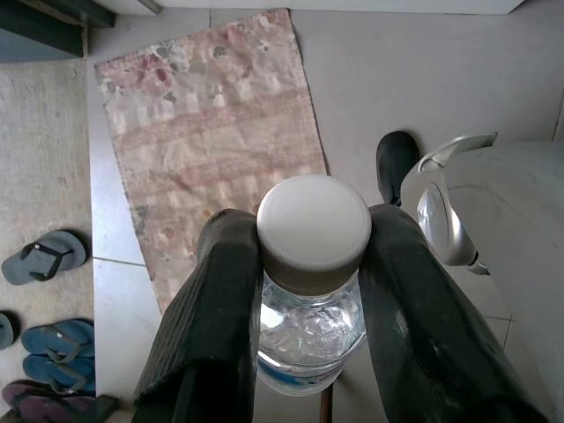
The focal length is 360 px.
1. What's the depth of the patterned rug near 207,131 in this frame?
(A) 68 cm
(B) 8 cm
(C) 33 cm
(D) 16 cm
A
2. For this image, determine the depth of the surface at 262,53.
(A) 116 cm
(B) 63 cm
(C) 35 cm
(D) 19 cm
B
3. Order the surface at 108,175 and the surface at 84,314 by distance to the camera: which is closest?
(A) the surface at 84,314
(B) the surface at 108,175
B
4. hey which is further back, the surface at 115,292 or the surface at 293,198
(A) the surface at 115,292
(B) the surface at 293,198
A
5. The surface at 343,87 or the surface at 529,184: which one is nearer the camera?
(A) the surface at 529,184
(B) the surface at 343,87
A
6. If you stretched a string from the surface at 293,198 straight to the patterned rug near 207,131, how long would it be?
(A) 21 cm
(B) 36 cm
(C) 63 cm
C
